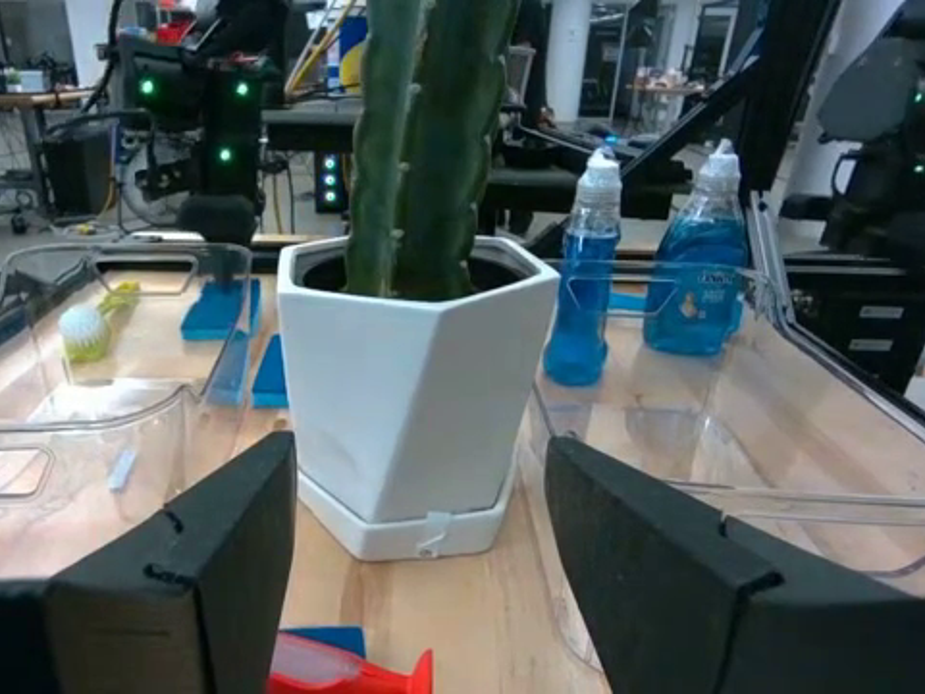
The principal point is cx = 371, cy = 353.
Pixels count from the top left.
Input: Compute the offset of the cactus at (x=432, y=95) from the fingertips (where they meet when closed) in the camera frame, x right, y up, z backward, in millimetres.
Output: (14, 121, -138)
